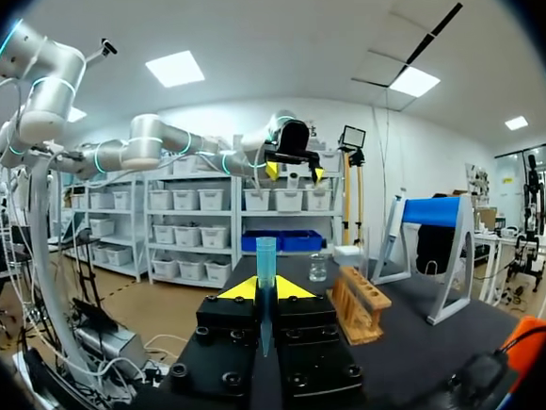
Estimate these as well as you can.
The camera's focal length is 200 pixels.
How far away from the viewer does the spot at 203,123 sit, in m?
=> 2.664
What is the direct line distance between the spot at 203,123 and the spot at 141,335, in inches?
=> 108.9
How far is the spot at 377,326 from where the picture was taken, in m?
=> 0.282
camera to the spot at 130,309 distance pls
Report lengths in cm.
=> 136.8
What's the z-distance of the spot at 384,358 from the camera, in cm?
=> 21.1
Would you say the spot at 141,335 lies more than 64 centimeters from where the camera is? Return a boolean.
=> true
